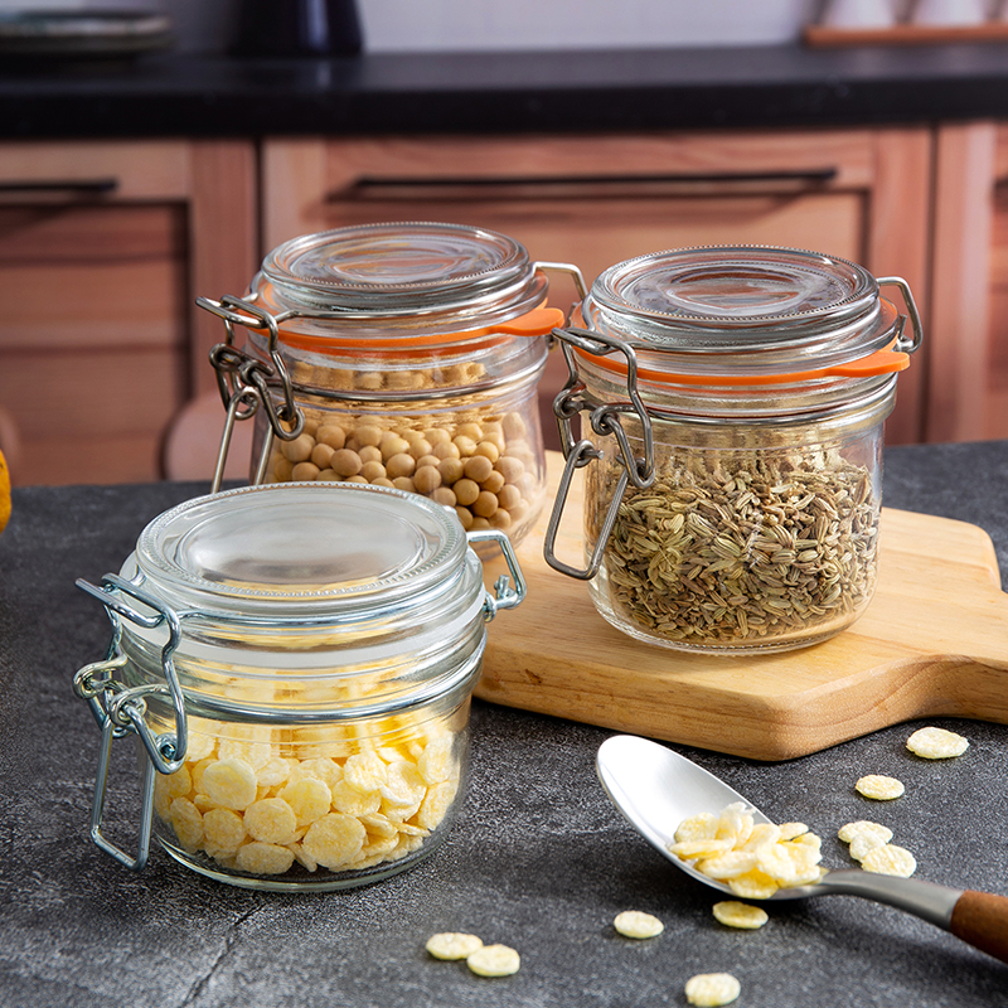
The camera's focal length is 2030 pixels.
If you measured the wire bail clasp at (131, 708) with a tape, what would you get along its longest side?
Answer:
Around 0.070 meters long.
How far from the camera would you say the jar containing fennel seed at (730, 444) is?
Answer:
Maybe 0.564 meters.
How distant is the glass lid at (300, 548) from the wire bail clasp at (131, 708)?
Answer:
I get 0.061 meters.
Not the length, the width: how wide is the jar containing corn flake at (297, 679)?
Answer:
My estimate is 0.105 meters.
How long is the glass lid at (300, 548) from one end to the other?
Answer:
Probably 0.084 meters.
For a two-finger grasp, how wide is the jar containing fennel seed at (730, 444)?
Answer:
0.090 meters, roughly.
